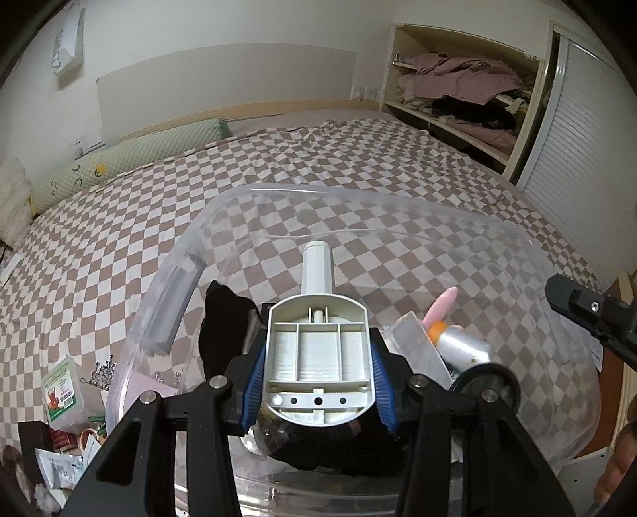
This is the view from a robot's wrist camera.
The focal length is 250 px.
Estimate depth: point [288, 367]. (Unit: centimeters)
10.3 centimeters
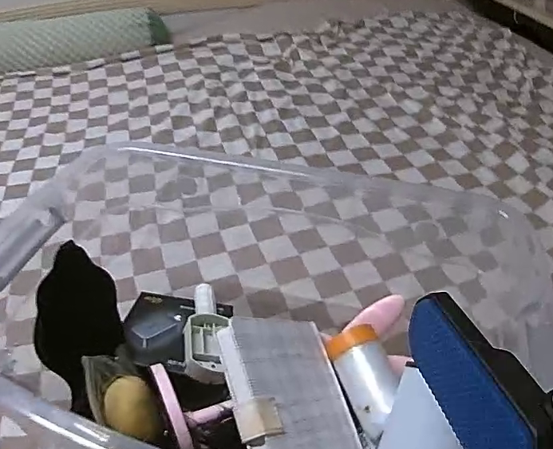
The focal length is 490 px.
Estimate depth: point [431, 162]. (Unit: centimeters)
74.5 centimeters
